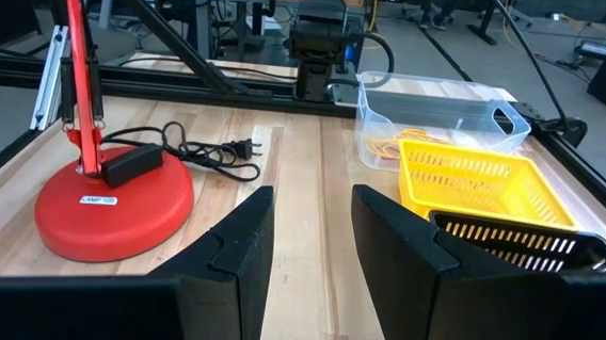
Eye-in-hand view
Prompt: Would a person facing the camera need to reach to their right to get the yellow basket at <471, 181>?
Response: no

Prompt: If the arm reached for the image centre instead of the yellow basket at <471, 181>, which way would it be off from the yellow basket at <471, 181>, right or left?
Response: left

